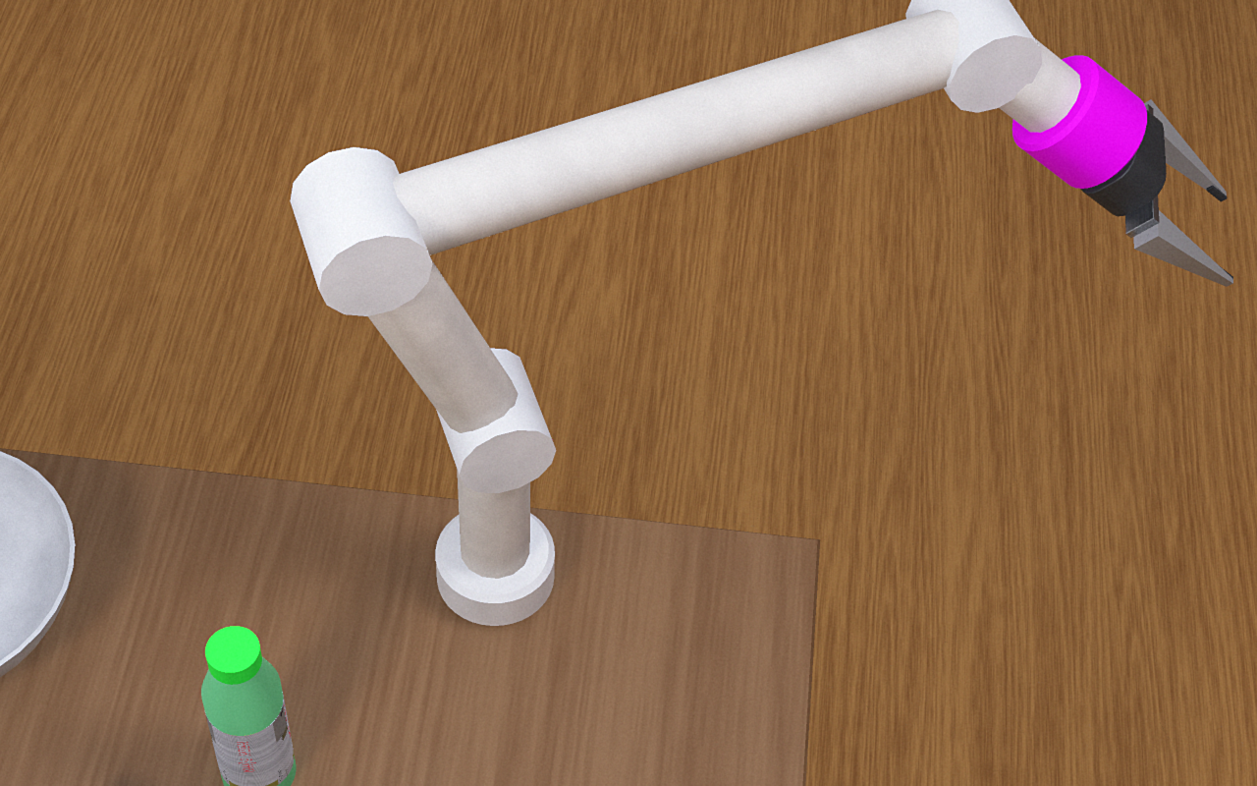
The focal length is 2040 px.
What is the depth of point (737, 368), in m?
2.48
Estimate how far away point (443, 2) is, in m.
2.87
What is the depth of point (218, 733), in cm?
117.3
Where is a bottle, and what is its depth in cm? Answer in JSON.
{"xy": [246, 712], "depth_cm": 115.3}
